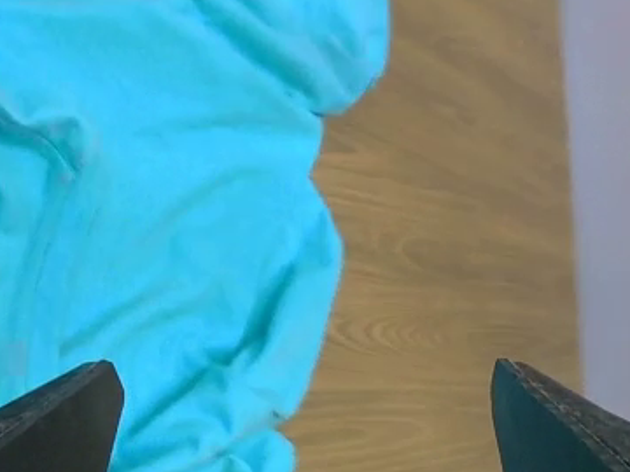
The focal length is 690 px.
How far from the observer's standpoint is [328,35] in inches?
17.81

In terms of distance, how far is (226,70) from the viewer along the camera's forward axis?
1.316 ft

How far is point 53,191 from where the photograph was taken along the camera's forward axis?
326mm

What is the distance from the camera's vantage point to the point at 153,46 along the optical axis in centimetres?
37.4

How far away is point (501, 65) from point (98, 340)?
1.804 ft

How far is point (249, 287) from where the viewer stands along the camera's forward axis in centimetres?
40.6

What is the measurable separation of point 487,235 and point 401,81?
0.177 meters

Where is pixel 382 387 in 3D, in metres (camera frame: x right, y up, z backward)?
(0.050, -0.113, -0.501)

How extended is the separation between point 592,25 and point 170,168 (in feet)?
2.403

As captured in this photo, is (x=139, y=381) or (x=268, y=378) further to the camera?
(x=268, y=378)

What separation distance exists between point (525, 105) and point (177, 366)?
55.1cm

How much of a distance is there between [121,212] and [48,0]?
0.348ft

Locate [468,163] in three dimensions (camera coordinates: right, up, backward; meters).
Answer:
(0.143, 0.067, -0.646)

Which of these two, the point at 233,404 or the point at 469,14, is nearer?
the point at 233,404

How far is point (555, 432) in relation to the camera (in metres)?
0.109

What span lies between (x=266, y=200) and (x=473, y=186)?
11.37 inches

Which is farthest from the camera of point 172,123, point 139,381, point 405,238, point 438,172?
point 438,172

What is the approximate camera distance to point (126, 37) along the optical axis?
36.5cm

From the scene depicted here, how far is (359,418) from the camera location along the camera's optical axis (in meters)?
0.476

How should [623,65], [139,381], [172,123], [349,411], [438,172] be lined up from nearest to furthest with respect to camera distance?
[139,381] < [172,123] < [349,411] < [438,172] < [623,65]

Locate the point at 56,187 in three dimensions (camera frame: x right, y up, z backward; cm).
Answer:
(-12.1, 2.2, -32.6)

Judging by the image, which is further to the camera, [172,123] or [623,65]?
[623,65]

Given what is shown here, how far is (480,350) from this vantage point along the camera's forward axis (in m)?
0.618
